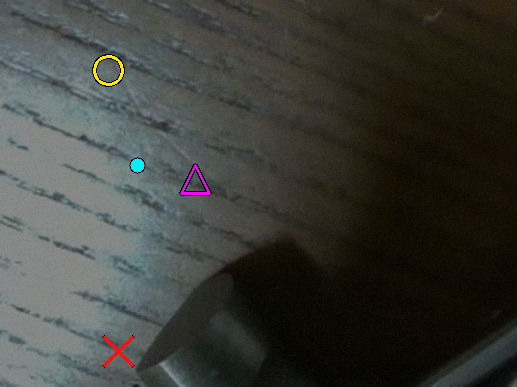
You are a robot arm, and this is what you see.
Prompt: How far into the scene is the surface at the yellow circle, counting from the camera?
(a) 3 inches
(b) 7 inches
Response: a

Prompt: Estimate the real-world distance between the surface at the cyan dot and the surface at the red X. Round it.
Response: 1 inch

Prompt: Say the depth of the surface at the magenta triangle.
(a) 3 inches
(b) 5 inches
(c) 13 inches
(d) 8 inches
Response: a

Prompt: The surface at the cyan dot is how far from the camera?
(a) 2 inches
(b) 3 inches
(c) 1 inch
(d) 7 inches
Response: b

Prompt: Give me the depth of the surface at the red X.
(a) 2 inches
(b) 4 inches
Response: b

